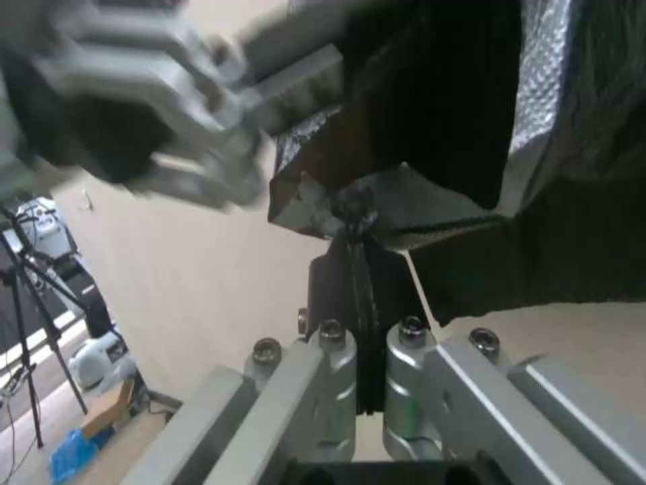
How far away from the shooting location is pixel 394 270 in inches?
4.83

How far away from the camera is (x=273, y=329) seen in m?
0.705
